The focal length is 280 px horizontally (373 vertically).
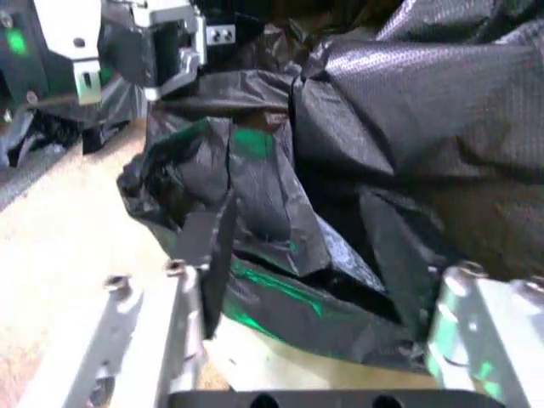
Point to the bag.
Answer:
(340, 170)

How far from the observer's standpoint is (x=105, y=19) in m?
0.15

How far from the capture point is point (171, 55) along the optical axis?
0.556ft

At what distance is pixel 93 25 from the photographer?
0.489ft

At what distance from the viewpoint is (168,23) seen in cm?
16.3

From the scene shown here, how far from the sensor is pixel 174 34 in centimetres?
16.8

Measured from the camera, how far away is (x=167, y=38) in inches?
6.48
